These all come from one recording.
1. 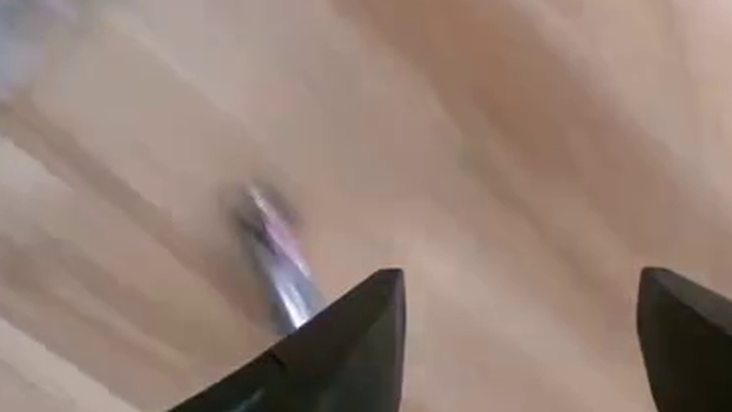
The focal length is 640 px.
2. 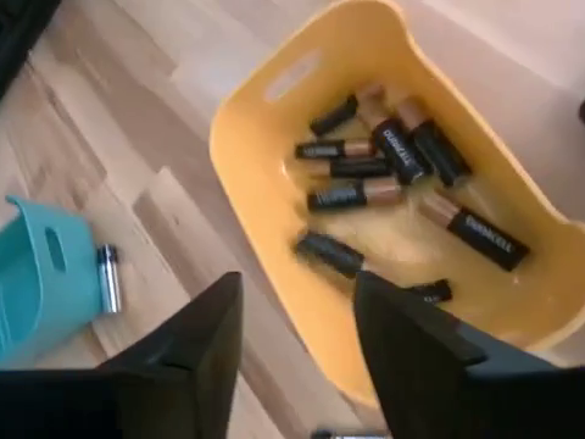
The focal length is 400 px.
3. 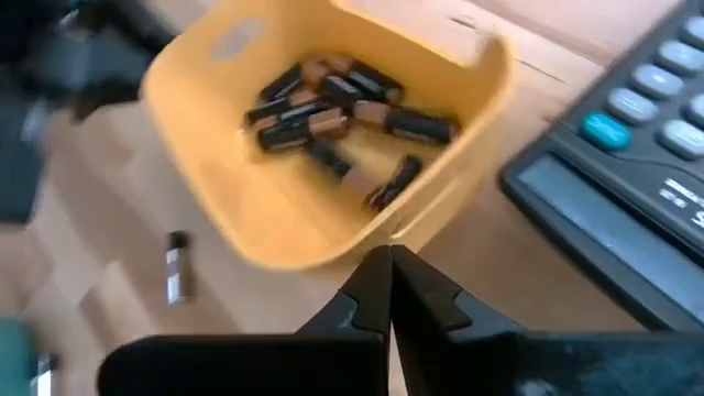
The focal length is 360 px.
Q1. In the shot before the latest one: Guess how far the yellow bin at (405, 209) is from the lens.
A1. From the lens, the yellow bin at (405, 209) is about 21.0 centimeters away.

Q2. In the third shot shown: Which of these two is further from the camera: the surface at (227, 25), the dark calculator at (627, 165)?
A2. Of the surface at (227, 25) and the dark calculator at (627, 165), the one sitting further away is the surface at (227, 25).

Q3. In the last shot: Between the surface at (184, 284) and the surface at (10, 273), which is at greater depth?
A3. In terms of distance to the camera, between the surface at (184, 284) and the surface at (10, 273) the larger belongs to the surface at (10, 273).

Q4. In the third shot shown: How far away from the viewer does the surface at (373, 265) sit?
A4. The surface at (373, 265) is at a depth of 8.8 centimeters.

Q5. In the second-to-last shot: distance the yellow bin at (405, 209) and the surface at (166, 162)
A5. The segment joining the yellow bin at (405, 209) and the surface at (166, 162) has a length of 17.0 centimeters.

